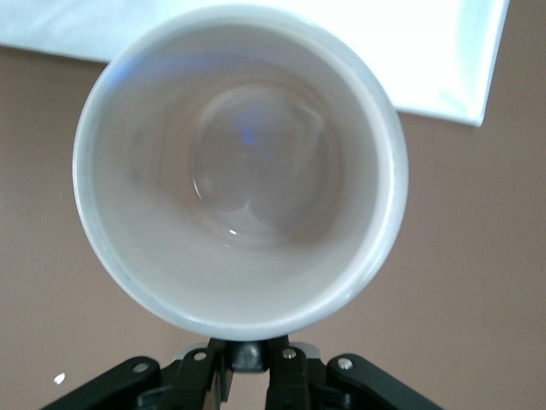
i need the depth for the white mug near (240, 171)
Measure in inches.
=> Roughly 7.1 inches.
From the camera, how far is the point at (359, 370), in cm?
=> Roughly 10.5 centimeters.
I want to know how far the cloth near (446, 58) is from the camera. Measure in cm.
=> Roughly 28.8 centimeters.
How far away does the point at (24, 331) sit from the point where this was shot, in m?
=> Roughly 0.307 meters.
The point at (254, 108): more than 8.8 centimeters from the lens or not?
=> Yep.
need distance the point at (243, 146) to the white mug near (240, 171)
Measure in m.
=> Roughly 0.013 meters.
